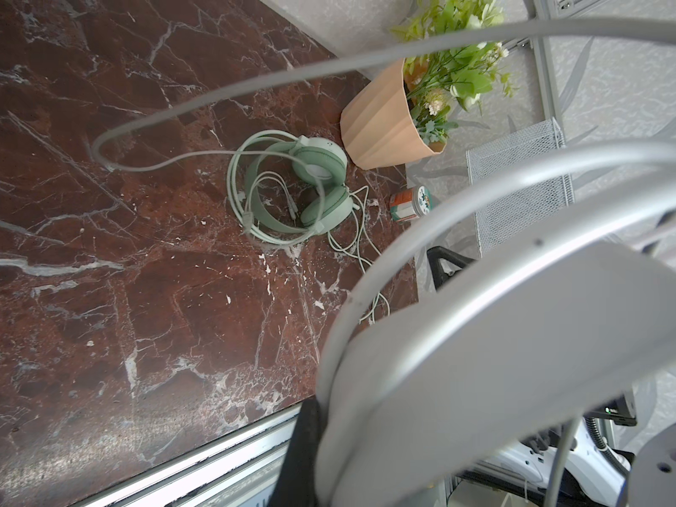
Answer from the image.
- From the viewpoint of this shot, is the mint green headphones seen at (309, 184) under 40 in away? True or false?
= True.
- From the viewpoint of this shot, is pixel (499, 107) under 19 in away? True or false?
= False.
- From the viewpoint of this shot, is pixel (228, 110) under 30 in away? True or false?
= True.
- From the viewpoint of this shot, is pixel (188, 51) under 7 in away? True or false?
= False.
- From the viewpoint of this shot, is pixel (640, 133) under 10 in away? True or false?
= False.
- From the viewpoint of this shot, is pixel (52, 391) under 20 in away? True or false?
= True.
